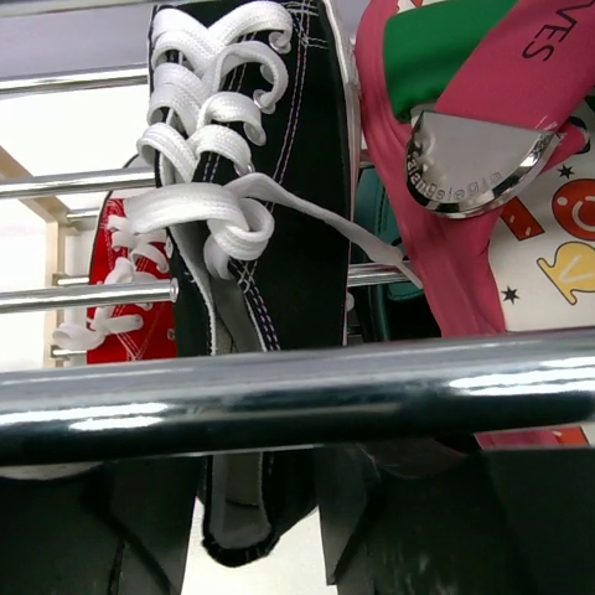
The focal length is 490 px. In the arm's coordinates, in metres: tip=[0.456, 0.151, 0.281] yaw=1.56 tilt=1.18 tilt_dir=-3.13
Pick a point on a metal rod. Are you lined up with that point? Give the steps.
Metal rod: at (36, 186)
Where the gripper would land if lowered vertically: (256, 364)
Gap right in the picture ≈ -0.103 m
Gap up in the picture ≈ 0.089 m
Picture right, in the arm's axes = (cos(yaw), sin(yaw)) = (cos(1.56), sin(1.56)) = (0.011, 1.000)
Picture up, in the arm's axes = (-sin(yaw), cos(yaw)) = (-1.000, 0.011)
Move = gap right · picture right + gap up · picture up = -0.103 · (0.011, 1.000) + 0.089 · (-1.000, 0.011) = (-0.090, -0.102) m
New position = tip + move = (0.456, 0.151) + (-0.090, -0.102) = (0.366, 0.049) m
Length of the move = √((-0.090)² + (-0.102)²) = 0.136 m
Lined up (within 0.02 m)? 0.136 ≥ 0.02, so no
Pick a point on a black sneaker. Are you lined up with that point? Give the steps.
Black sneaker: at (284, 130)
Where the gripper would land if lowered vertically: (256, 364)
Gap right in the picture ≈ 0.010 m
Gap up in the picture ≈ 0.079 m
Picture right, in the arm's axes = (cos(yaw), sin(yaw)) = (cos(1.56), sin(1.56)) = (0.011, 1.000)
Picture up, in the arm's axes = (-sin(yaw), cos(yaw)) = (-1.000, 0.011)
Move = gap right · picture right + gap up · picture up = 0.010 · (0.011, 1.000) + 0.079 · (-1.000, 0.011) = (-0.079, 0.011) m
New position = tip + move = (0.456, 0.151) + (-0.079, 0.011) = (0.377, 0.162) m
Length of the move = √((-0.079)² + 0.011²) = 0.080 m
Lined up (within 0.02 m)? 0.080 ≥ 0.02, so no
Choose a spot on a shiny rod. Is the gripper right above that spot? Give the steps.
Shiny rod: at (443, 387)
Where the gripper would land if lowered vertically: (256, 364)
Gap right in the picture ≈ 0.035 m
Gap up in the picture ≈ -0.017 m
Picture right, in the arm's axes = (cos(yaw), sin(yaw)) = (cos(1.56), sin(1.56)) = (0.011, 1.000)
Picture up, in the arm's axes = (-sin(yaw), cos(yaw)) = (-1.000, 0.011)
Move = gap right · picture right + gap up · picture up = 0.035 · (0.011, 1.000) + (-0.017) · (-1.000, 0.011) = (0.017, 0.035) m
New position = tip + move = (0.456, 0.151) + (0.017, 0.035) = (0.473, 0.186) m
Length of the move = √(0.017² + 0.035²) = 0.039 m
Lined up (within 0.02 m)? 0.039 ≥ 0.02, so no
